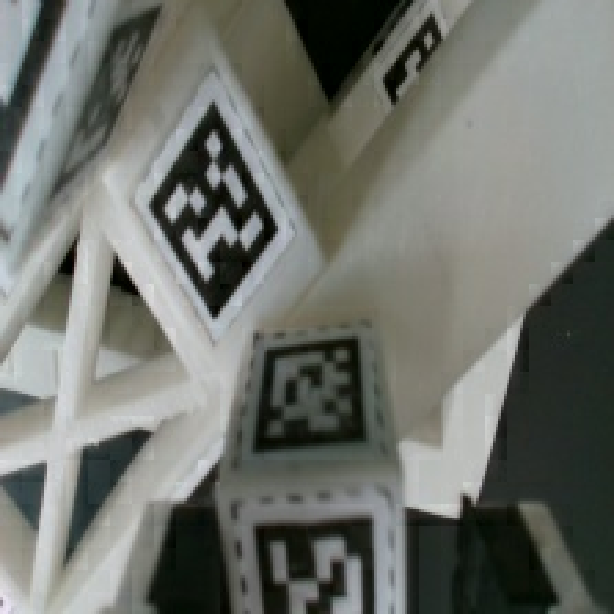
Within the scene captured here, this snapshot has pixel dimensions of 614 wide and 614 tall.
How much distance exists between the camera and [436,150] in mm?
88

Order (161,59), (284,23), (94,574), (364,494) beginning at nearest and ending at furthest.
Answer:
1. (364,494)
2. (161,59)
3. (94,574)
4. (284,23)

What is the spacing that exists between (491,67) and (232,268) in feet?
0.19

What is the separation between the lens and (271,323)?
9.8 centimetres

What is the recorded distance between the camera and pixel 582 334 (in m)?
0.20

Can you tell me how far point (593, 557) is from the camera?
9.21 inches

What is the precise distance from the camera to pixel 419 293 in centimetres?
9.6

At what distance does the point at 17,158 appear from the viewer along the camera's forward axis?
58 millimetres

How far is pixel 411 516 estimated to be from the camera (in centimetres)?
23.2

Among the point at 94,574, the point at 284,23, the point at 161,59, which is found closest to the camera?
the point at 161,59

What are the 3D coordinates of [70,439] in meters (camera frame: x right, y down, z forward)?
(-0.062, 0.019, 0.115)

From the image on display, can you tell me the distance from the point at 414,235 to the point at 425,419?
0.378 ft

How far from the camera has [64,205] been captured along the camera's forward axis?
0.243 feet

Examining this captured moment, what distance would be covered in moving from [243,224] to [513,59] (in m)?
0.06

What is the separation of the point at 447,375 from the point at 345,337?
29 millimetres

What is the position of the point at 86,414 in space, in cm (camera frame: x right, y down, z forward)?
(-5.7, 1.6, 11.5)

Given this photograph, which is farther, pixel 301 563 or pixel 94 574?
pixel 94 574

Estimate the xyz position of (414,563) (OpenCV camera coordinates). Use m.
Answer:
(0.059, 0.079, 0.240)

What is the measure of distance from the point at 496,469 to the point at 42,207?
21.6cm

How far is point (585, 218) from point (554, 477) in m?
0.16

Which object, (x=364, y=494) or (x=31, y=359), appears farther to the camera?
(x=31, y=359)

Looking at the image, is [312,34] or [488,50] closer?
[488,50]

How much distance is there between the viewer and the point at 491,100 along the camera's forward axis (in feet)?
0.28
